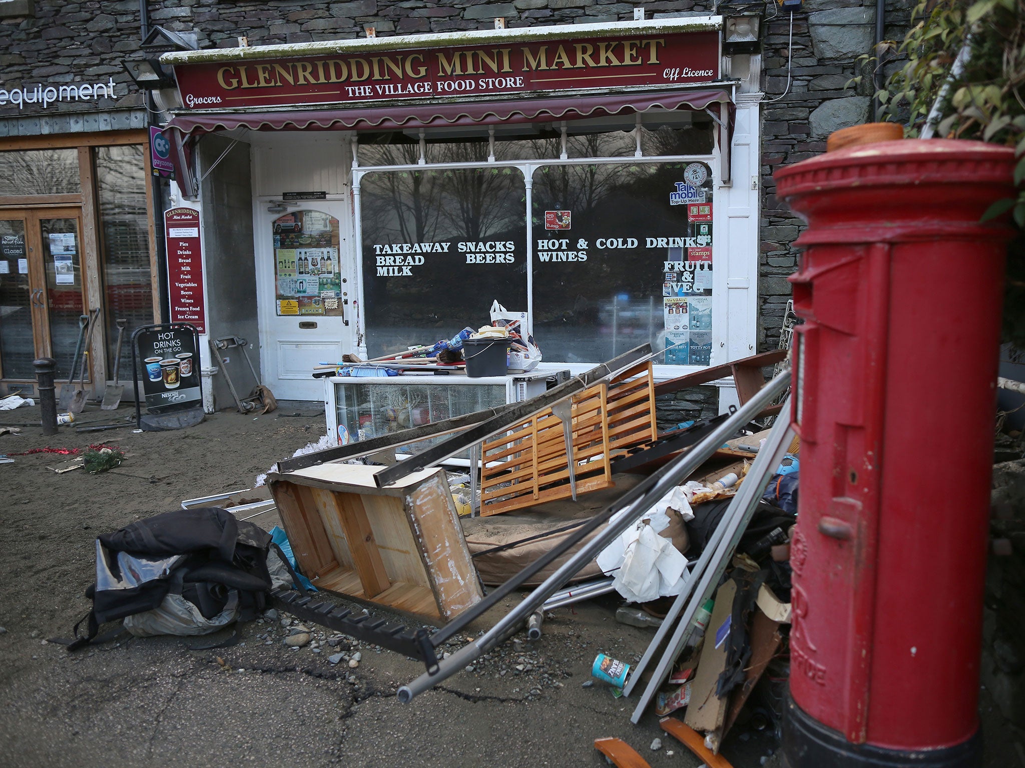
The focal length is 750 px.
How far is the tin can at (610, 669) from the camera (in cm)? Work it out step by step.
Endpoints: (593, 663), (627, 677)
Real size ≈ 14.5 cm
Apparent size = √((627 - 593)² + (677 - 663)²) = 37 px
Depth = focal length · real size / apparent size = 750 · 14.5 / 37 = 293.9 cm
